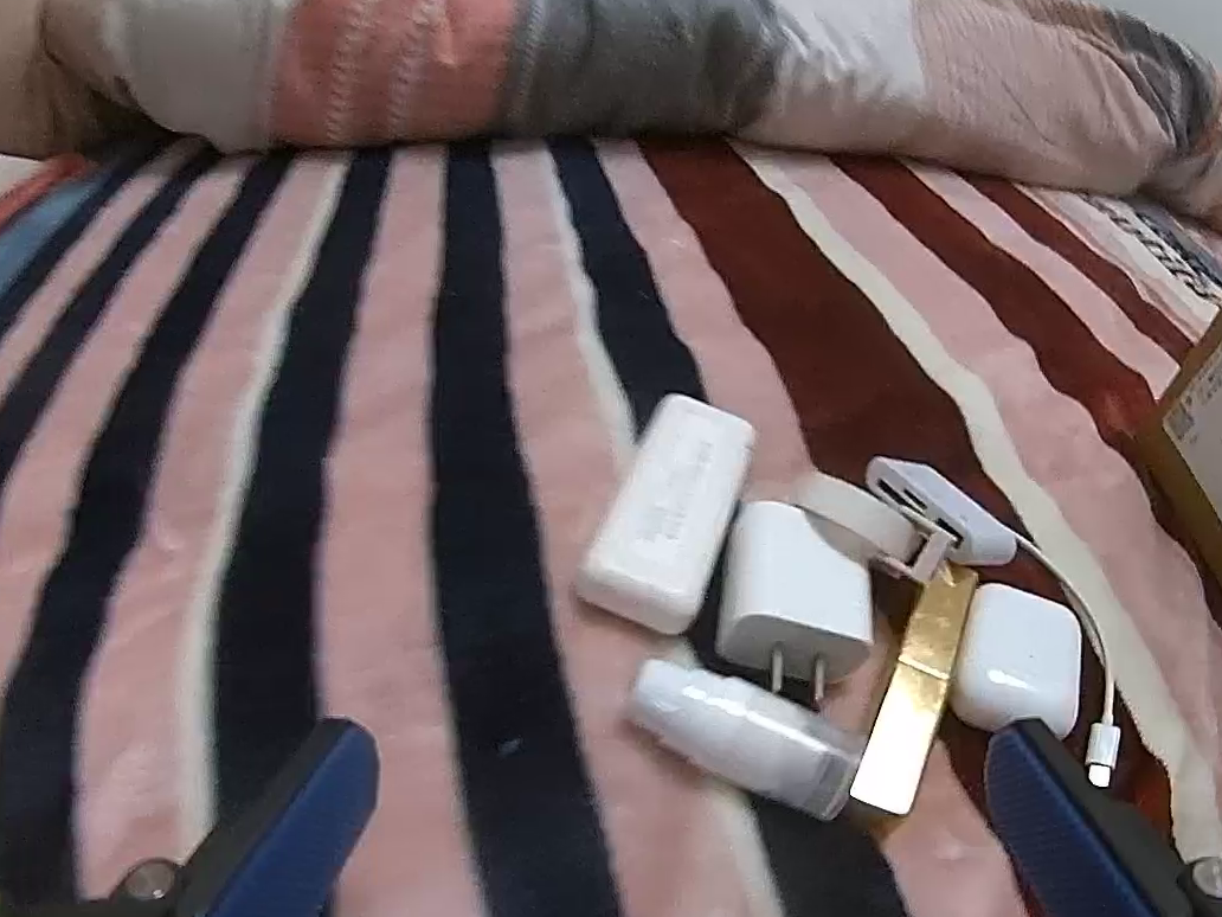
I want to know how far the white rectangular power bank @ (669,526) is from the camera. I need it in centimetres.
21.4 cm.
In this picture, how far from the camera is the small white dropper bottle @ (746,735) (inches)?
6.8 in.
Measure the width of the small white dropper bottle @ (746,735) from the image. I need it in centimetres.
2.5 cm.
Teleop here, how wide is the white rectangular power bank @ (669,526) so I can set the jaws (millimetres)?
36 mm.
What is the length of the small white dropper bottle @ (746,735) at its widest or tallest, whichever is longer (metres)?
0.061 m.
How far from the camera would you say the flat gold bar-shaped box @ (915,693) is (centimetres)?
19.1 cm.
